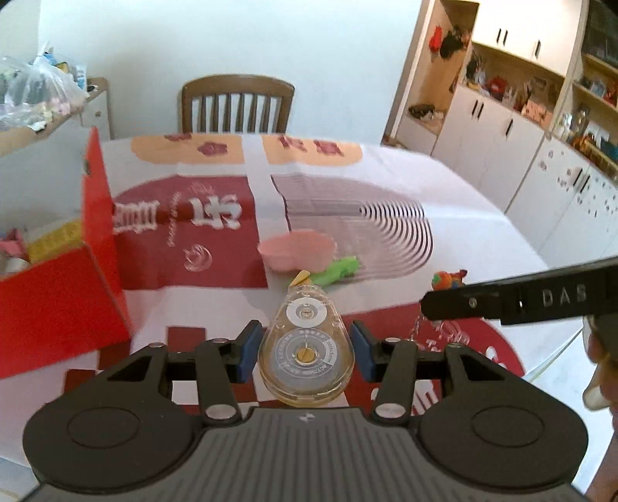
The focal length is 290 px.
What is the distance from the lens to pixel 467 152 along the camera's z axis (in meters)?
2.02

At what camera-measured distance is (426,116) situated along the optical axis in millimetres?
2510

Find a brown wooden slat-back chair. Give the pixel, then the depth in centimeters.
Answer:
(238, 85), 94.3 centimeters

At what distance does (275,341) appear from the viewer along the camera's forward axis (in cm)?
13.8

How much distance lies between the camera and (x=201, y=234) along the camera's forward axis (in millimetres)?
295

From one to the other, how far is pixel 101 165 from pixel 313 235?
0.24 meters

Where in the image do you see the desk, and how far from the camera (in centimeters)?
(456, 193), 51.4 centimeters

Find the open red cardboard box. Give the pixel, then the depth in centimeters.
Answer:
(62, 294), 12.7 centimeters

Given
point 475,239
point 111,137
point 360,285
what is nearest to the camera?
point 360,285

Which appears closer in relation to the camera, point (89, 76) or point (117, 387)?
point (117, 387)

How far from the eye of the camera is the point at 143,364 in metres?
0.08

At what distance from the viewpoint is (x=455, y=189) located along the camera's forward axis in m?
0.53

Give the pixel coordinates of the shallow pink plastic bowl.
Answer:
[296,251]

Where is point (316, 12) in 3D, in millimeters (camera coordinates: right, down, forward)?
(41, -952, 827)

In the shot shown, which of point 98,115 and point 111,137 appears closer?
point 98,115

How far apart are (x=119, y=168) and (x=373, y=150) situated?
19.71 inches

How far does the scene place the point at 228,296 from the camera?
0.25 metres

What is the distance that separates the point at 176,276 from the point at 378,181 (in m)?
0.37

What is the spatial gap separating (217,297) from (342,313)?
0.11 m

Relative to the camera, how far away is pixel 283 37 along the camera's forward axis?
0.88m

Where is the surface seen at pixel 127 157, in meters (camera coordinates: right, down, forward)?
(-0.300, -0.167, 0.398)
